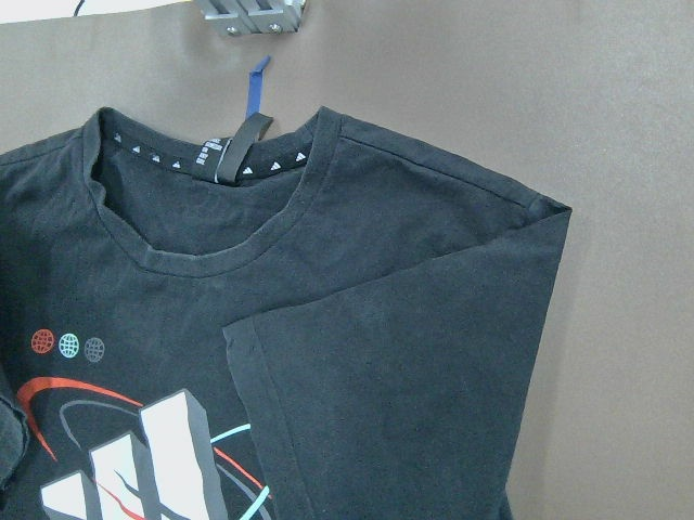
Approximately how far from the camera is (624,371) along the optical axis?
265 mm

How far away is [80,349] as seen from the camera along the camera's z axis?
364 millimetres

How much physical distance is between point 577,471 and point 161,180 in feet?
1.069

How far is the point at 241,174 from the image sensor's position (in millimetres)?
345

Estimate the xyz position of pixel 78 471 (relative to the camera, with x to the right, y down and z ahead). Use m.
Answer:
(-0.189, 0.150, 0.350)

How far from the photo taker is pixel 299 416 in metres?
0.307

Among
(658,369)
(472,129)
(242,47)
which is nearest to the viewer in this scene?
(658,369)

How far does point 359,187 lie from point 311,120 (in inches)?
2.34

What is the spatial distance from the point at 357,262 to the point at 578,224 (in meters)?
0.130

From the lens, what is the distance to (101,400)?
353 millimetres

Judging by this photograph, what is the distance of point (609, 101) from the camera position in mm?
287

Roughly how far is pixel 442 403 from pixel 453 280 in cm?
7.1

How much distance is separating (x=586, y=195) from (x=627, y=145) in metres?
0.036

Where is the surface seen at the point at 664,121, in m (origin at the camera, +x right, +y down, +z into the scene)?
(0.175, -0.076, 0.277)

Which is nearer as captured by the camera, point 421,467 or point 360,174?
point 421,467

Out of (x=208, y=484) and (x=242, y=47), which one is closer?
(x=208, y=484)

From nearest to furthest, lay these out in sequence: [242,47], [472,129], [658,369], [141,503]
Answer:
[658,369] → [472,129] → [141,503] → [242,47]

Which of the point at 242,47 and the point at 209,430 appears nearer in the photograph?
the point at 209,430

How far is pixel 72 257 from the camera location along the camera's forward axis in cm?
37.8

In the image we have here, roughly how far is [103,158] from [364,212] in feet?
0.707

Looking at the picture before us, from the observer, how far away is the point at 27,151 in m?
0.408

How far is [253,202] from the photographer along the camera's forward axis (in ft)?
1.118

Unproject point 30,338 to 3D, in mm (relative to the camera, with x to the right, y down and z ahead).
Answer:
(-239, 61, 377)
